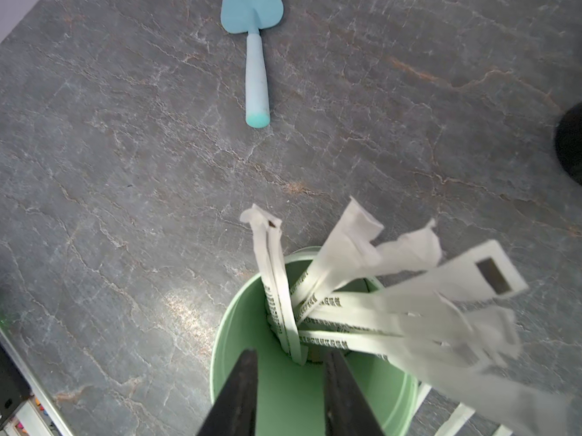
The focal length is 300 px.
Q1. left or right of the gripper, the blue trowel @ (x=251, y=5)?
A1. Left

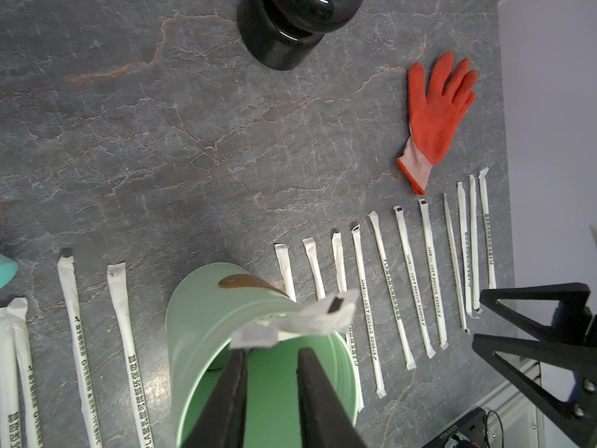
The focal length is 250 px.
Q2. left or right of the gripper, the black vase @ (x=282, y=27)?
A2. Right

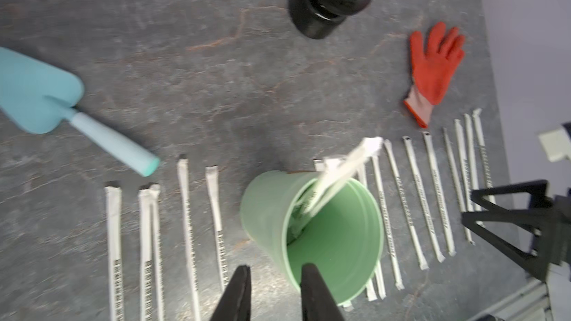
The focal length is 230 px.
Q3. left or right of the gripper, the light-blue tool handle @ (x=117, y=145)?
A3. Left

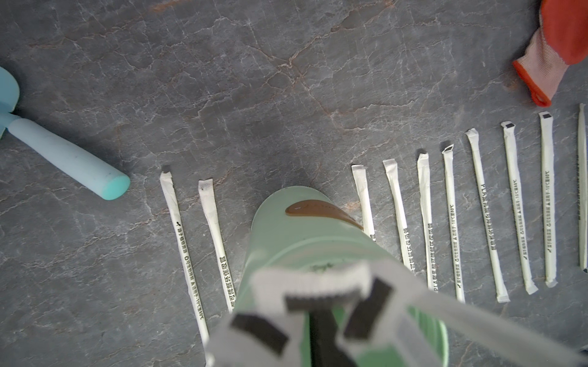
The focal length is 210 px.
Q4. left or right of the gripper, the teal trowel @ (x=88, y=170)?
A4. Left

